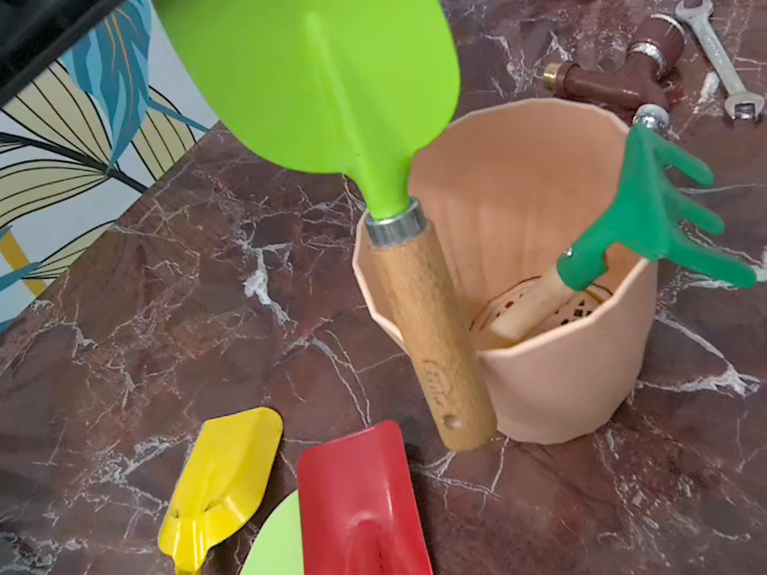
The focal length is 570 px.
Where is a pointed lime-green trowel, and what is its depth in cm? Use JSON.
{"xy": [303, 17], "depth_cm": 14.1}
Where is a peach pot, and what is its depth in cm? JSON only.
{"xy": [516, 179], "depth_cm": 30.3}
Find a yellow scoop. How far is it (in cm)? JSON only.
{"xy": [218, 495], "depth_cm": 32.8}
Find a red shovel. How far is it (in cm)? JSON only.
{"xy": [370, 572], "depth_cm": 29.7}
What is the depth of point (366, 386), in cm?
37.3
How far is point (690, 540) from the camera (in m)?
0.267
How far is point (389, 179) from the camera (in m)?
0.166
